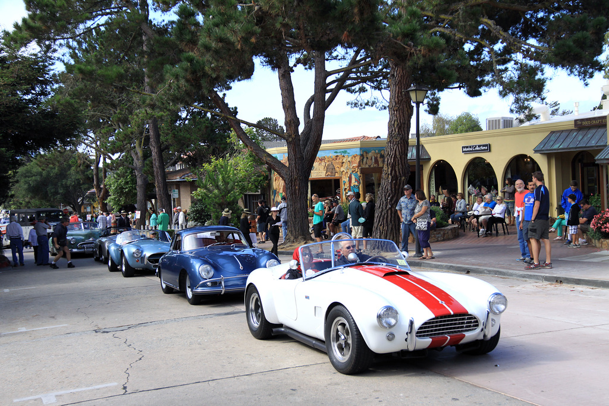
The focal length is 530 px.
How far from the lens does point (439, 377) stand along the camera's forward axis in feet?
16.2

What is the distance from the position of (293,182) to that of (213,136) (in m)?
16.3

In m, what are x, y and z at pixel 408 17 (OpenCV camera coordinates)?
(2.49, -4.45, 12.80)

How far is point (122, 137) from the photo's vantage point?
97.9 ft

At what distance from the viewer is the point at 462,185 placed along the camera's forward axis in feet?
81.1

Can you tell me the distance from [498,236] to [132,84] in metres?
14.0

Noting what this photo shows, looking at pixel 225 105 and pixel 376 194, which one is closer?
pixel 225 105

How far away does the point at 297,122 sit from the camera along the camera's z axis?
63.5 ft

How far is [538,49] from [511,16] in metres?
3.35

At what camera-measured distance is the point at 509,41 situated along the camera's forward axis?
560 inches

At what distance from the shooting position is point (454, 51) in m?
17.8

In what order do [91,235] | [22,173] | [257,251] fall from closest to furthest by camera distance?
1. [257,251]
2. [91,235]
3. [22,173]

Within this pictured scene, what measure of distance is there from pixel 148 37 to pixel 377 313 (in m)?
18.9

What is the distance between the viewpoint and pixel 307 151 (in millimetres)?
19578

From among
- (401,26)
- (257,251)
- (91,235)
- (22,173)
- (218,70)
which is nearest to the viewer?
(257,251)

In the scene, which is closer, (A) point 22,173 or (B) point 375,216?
(B) point 375,216

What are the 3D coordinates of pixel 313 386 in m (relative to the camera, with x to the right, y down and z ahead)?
(0.08, 1.67, 4.85)

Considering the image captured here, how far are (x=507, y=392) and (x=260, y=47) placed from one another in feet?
39.5

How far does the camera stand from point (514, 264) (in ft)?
37.9

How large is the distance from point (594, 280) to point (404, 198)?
5268 millimetres

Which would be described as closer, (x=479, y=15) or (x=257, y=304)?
(x=257, y=304)

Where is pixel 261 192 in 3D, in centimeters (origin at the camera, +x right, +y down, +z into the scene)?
(-248, -63, 3119)

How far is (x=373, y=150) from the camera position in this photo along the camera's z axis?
2638cm
